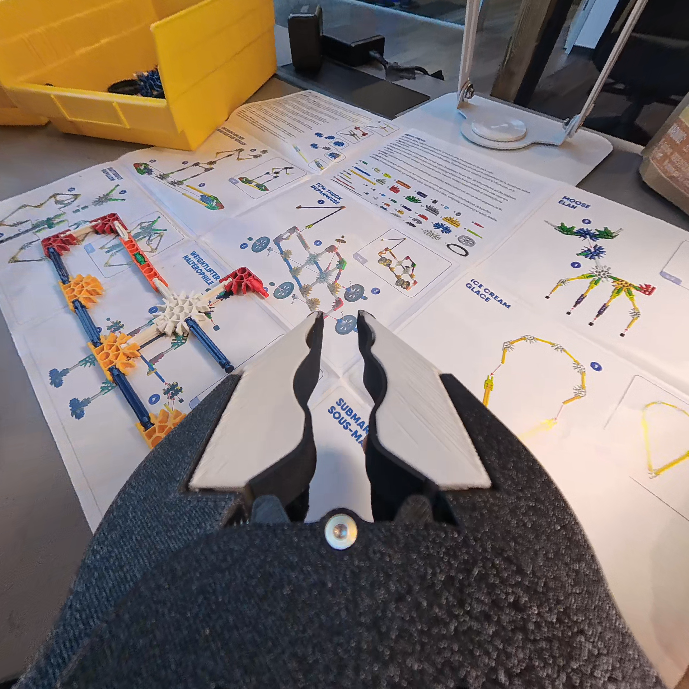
From where the camera is, is the spot at x=123, y=35 the more distant one compared to the spot at x=404, y=322? Write 1 for yes and 0 for no.
1

Is the camera closer to the spot at x=19, y=239 than to the spot at x=576, y=373? Write 1 for yes and 0 for no.
0

Please report the distance between the lens and the spot at x=169, y=80. Use cm. No need to be exact.
28 cm

Tell me the distance from the viewpoint to the spot at x=445, y=74. Use cm. No need to be exact.
230 cm

What's the depth to the spot at x=86, y=45 (cm)? No need to be exact.
37 cm

